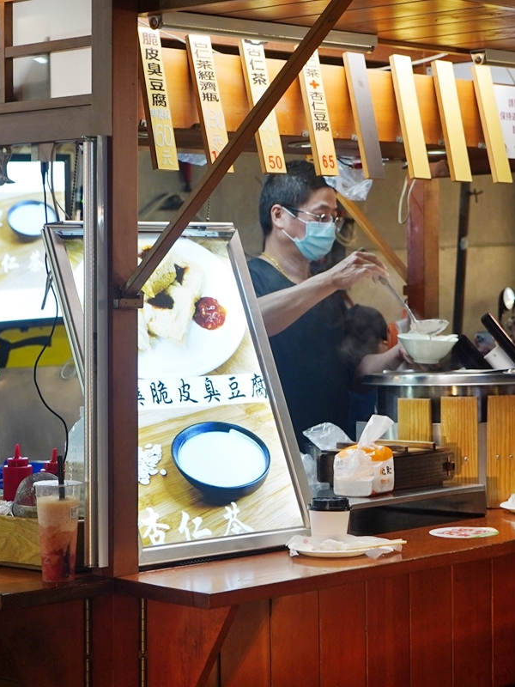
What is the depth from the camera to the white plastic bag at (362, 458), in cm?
365.4
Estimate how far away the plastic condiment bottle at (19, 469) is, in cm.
351.4
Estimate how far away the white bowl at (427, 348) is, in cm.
437.1
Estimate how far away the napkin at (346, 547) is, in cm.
323.0
